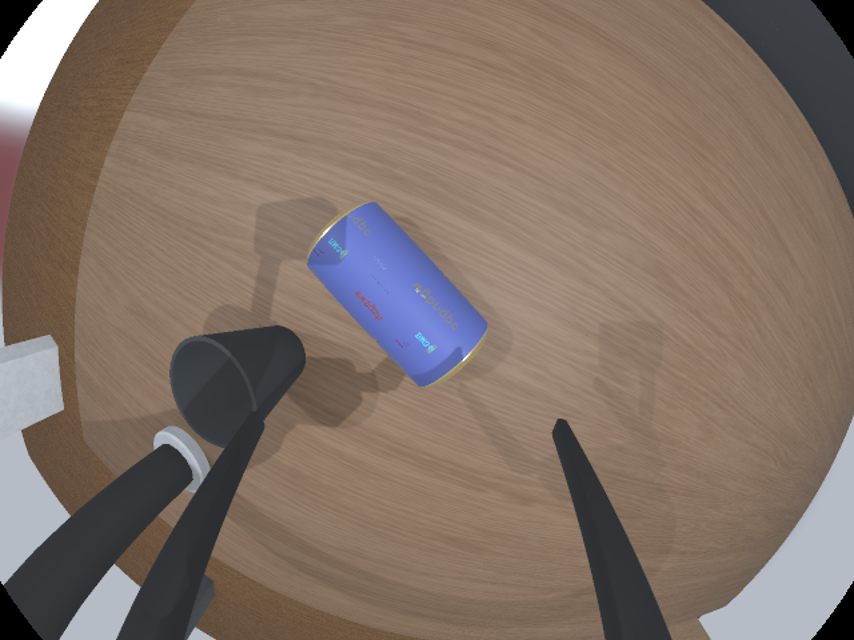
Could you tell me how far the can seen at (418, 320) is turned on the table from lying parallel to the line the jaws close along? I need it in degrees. 47°
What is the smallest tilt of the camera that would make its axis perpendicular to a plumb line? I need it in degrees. 81°
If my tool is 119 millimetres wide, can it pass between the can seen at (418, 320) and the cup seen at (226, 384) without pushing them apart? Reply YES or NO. NO
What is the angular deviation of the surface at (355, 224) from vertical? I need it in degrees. 64°
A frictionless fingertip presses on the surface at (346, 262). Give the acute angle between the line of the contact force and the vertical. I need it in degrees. 8°
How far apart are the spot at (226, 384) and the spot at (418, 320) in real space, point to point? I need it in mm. 166 millimetres
